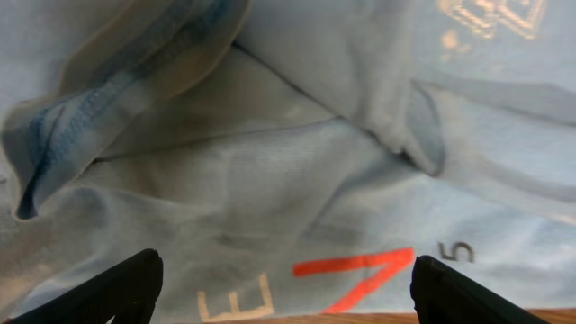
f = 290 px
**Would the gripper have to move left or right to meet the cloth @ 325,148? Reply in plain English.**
Compared with the jaws, the cloth @ 325,148 is off to the right.

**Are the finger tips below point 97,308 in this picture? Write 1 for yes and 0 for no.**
0.

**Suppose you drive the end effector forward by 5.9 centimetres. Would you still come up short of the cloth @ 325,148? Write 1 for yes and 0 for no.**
0

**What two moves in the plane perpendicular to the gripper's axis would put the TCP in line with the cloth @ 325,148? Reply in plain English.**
The in-plane displacement from the gripper axis to the cloth @ 325,148 amounts to 1.5 centimetres to the right and 2.6 centimetres up.

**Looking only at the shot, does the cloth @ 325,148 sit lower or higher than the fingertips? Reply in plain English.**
In the shot, the cloth @ 325,148 appears higher than the fingertips.

